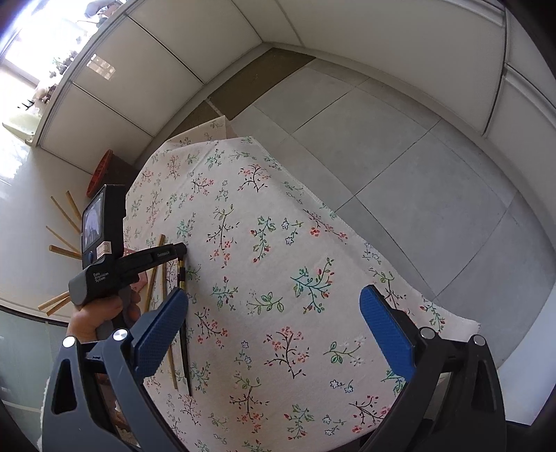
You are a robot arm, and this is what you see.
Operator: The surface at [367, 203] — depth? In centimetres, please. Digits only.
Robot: 46.0
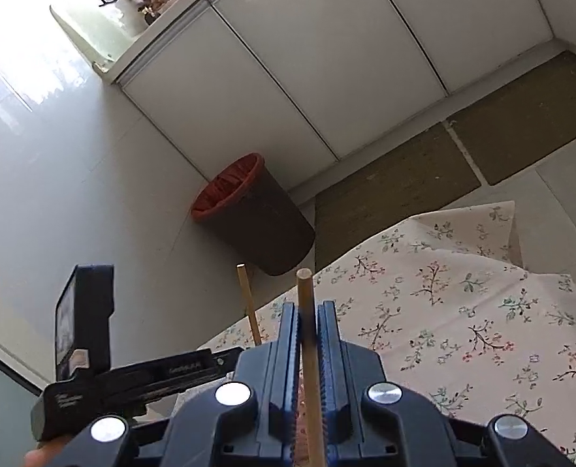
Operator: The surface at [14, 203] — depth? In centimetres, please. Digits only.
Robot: 69.3
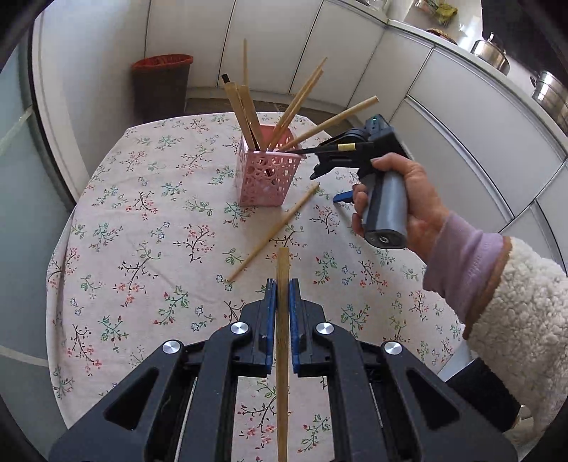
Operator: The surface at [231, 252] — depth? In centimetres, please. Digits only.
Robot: 27.3
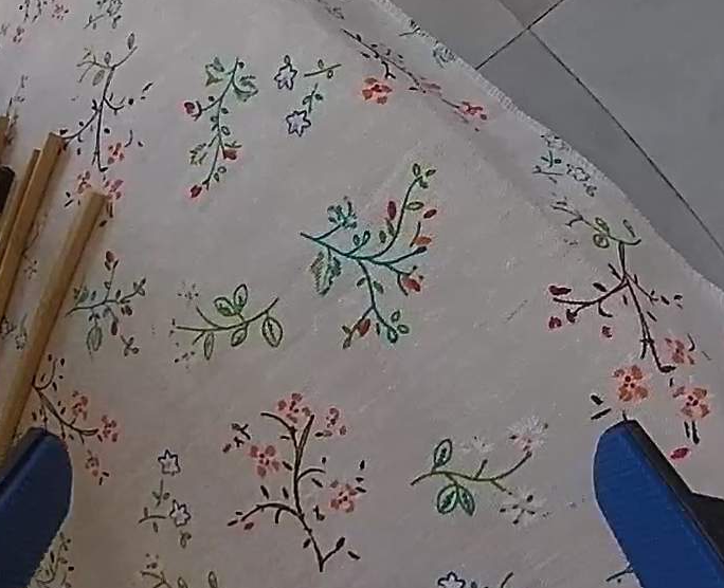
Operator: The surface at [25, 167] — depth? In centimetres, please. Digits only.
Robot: 26.7
